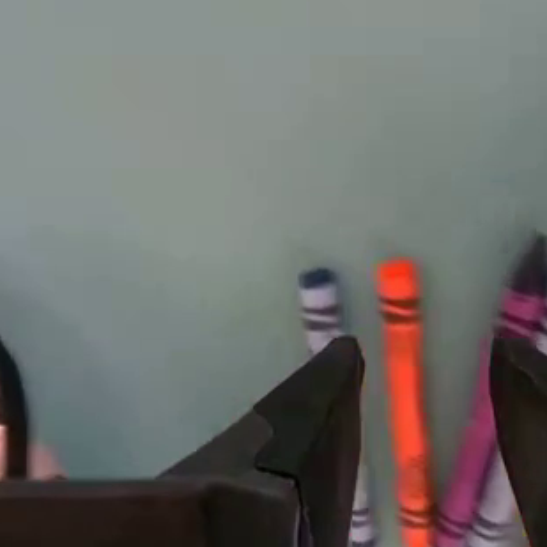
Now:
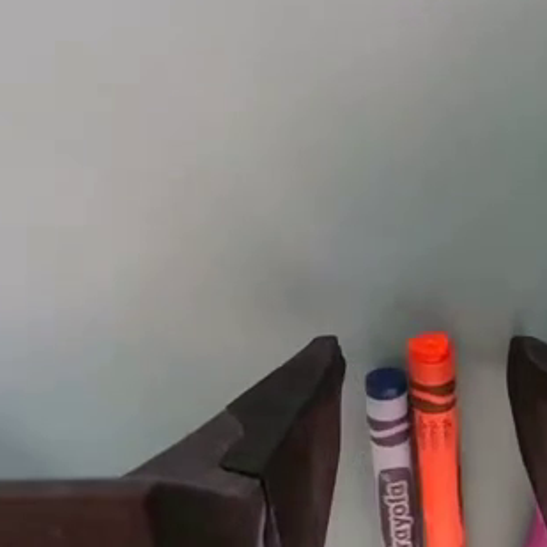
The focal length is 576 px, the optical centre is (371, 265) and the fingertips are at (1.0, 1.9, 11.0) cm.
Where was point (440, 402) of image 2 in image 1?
[404, 314]
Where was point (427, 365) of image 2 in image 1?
[392, 283]
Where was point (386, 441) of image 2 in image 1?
[321, 326]
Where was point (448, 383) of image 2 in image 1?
[411, 299]
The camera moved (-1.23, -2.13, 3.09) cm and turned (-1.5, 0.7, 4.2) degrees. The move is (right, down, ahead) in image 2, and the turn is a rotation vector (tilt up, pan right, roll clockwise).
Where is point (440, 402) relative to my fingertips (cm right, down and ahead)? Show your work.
Match in image 1: (404, 314)
Lens distortion: small
Without the rotation = (404, 314) rotated by (1.5, -0.7, -4.2) degrees = (400, 297)
Shift in y = 297 − 402 = -105 px
Pixels from centre = 297 − 265 = 32 px
Depth = (focal length × move down − pixels from centre × move ahead) / shift = (576 × (-2.13) − 32 × 3.09) / (-105) = (-1226.88 − 98.88) / (-105) = -1325.76 / (-105) = 12.6 cm
Right of the camera = (x − centre x) × depth / focal length = (440 − 371) × 12.6 / 576 = 1.5 cm
Down from the camera = (y − centre y) × depth / focal length = (402 − 265) × 12.6 / 576 = 3.0 cm
From the fingertips = (right, down, depth) − fingertips = (1.5, 3.0, 12.6) − (1.0, 1.9, 11.0) = (0.5, 1.1, 1.6) cm
If I closed now, would that point be between the fingertips? maybe
